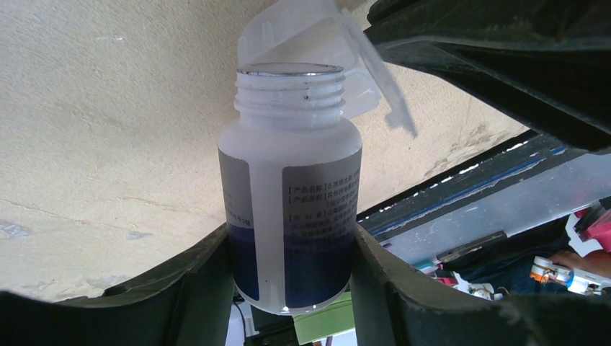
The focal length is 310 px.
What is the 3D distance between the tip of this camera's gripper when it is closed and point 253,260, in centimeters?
4.2

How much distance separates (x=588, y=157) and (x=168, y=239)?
0.465 meters

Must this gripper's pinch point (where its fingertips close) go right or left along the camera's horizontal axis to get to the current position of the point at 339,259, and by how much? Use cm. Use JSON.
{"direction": "right", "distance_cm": 1.8}

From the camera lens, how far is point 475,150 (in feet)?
0.912

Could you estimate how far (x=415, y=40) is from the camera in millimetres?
86

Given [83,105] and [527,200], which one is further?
[527,200]

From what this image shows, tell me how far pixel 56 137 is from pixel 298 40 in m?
0.116

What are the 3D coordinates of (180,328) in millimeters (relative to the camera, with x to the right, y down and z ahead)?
(-31, 37, 74)

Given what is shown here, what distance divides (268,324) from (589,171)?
18.87 inches

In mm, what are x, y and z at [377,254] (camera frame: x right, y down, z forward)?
(22, 26, 100)

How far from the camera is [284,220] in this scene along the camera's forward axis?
0.097 meters

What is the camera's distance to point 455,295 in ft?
0.220

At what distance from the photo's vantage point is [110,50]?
11.0cm

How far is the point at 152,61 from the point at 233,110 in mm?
43

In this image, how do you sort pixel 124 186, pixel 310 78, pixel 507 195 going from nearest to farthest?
pixel 310 78
pixel 124 186
pixel 507 195

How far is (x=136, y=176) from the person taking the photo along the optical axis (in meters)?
0.178

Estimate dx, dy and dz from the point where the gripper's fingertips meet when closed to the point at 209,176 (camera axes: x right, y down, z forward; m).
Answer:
(-0.057, -0.023, 0.050)

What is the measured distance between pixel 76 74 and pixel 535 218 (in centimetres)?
75.8

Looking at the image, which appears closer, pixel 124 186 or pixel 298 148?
pixel 298 148

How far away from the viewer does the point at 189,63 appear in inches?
4.89

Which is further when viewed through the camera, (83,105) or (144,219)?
(144,219)

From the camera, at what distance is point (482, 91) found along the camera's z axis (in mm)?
100

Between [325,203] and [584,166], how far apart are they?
452 millimetres

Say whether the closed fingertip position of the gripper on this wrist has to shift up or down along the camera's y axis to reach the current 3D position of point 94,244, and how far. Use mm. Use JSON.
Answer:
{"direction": "down", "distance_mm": 29}

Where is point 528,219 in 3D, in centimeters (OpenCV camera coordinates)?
(42.8, 8.8, 60.2)

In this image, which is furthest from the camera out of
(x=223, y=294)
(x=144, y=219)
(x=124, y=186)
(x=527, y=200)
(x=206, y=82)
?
(x=527, y=200)

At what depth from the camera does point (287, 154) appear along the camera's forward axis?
8.9 cm
